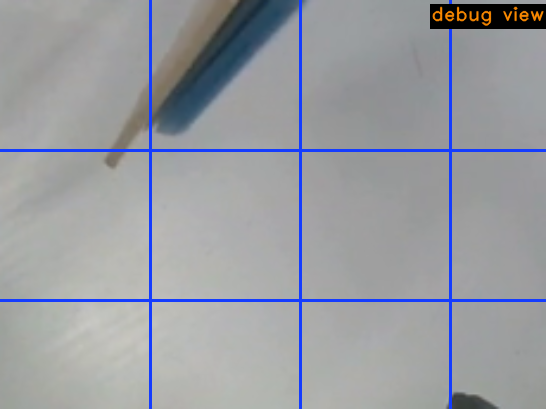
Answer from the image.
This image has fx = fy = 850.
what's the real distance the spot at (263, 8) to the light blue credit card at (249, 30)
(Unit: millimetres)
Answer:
6 millimetres.
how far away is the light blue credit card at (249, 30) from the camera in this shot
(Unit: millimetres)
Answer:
185 millimetres.
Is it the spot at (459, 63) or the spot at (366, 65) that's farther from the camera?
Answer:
The spot at (459, 63).
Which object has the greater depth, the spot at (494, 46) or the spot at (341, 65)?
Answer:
The spot at (494, 46).
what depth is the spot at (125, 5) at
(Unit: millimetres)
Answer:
285 millimetres.
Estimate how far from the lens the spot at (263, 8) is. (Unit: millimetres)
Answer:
182 millimetres.
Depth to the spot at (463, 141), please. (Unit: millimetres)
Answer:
442 millimetres.
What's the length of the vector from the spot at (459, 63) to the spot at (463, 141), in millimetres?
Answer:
43 millimetres.
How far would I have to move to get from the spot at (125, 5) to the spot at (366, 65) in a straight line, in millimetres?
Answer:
137 millimetres.
